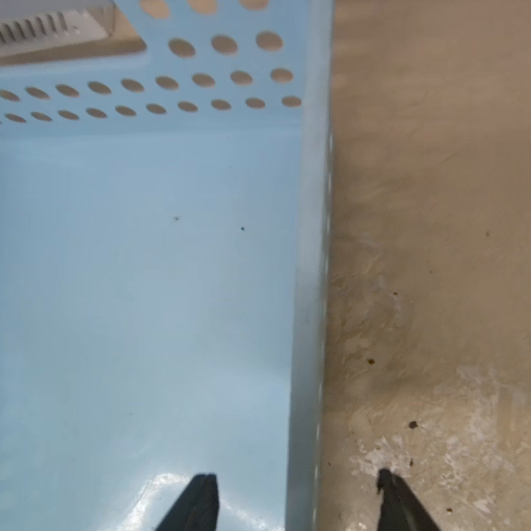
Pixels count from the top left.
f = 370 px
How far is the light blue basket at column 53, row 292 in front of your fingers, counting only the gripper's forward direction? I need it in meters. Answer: 0.110 metres.
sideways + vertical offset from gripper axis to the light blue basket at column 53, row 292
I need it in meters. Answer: Correction is 0.130 metres to the left and 0.001 metres up.
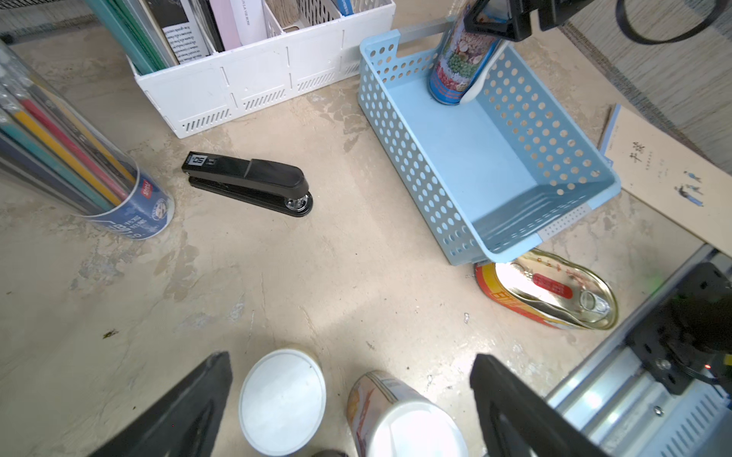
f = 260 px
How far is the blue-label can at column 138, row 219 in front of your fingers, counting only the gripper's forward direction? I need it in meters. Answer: 0.167 metres.
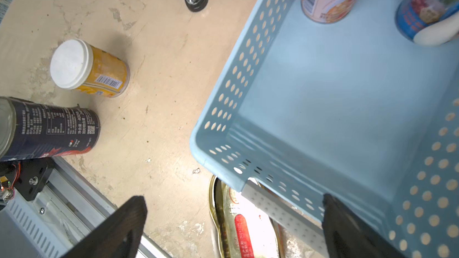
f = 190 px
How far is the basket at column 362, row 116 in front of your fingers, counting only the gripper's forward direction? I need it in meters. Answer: 0.128 metres.
